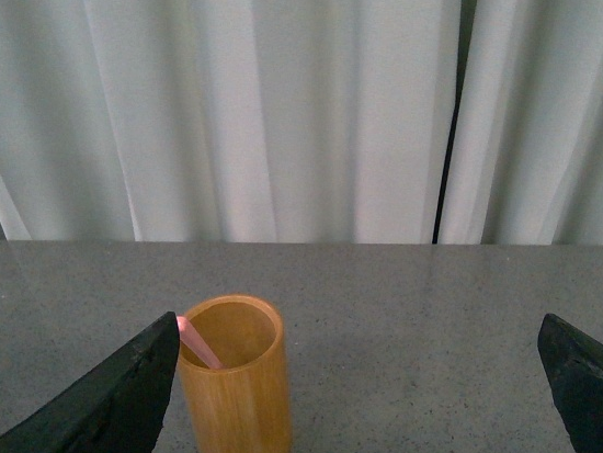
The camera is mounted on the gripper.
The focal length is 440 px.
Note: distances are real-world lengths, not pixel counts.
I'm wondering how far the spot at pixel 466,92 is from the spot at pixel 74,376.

approx. 0.549 m

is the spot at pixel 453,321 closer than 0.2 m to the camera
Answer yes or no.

no

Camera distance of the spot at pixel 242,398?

approx. 0.290 m

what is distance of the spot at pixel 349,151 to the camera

approx. 0.604 m

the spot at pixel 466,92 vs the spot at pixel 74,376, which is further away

the spot at pixel 466,92

